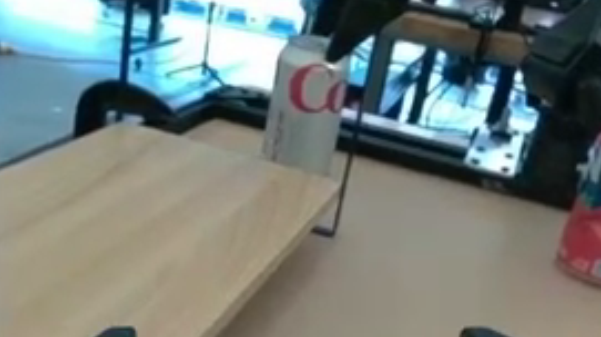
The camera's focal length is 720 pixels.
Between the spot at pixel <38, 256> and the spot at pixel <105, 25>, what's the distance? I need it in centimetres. Approx. 360 centimetres.
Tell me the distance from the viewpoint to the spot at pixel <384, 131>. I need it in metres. Approx. 0.82 metres.
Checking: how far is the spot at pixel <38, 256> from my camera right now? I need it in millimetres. Approx. 371 millimetres.
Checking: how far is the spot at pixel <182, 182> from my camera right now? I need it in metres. Approx. 0.50 metres.
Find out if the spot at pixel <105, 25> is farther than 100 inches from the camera Yes.
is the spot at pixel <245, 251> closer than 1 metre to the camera Yes.
